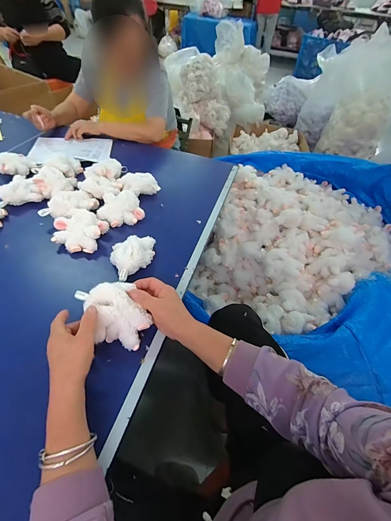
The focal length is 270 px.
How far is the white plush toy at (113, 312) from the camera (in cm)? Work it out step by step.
Endpoints: (101, 283), (133, 351)
Physical size: about 13.3 cm
Apparent size = sqrt((133 - 101)^2 + (351 - 283)^2) = 75 px
Depth = focal length * physical size / apparent size = 270 * 13.3 / 75 = 47.9 cm
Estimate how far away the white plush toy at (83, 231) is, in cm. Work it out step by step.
Endpoints: (53, 225), (109, 225)
Physical size: about 13.8 cm
Apparent size = 109 - 53 = 56 px
Depth = focal length * physical size / apparent size = 270 * 13.8 / 56 = 66.5 cm
